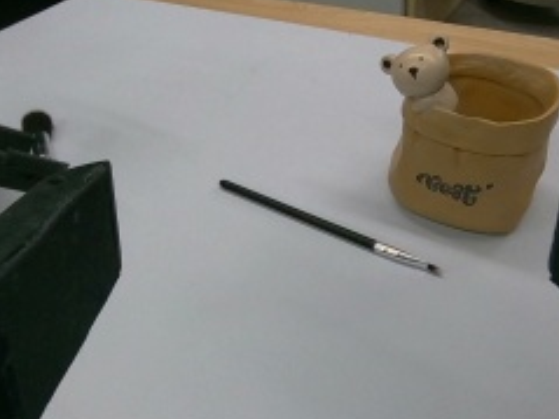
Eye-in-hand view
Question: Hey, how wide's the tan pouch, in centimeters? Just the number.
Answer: 7.1

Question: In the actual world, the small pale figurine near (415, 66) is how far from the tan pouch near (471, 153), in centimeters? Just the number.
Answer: 5.1

